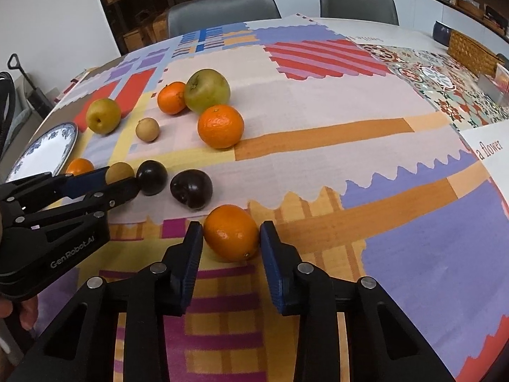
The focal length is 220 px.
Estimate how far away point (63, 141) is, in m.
0.266
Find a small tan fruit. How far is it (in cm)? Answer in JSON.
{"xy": [148, 127], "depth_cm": 20.9}
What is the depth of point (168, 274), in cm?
7.3
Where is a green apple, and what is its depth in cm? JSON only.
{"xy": [207, 89], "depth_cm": 20.0}
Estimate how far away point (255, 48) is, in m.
0.367
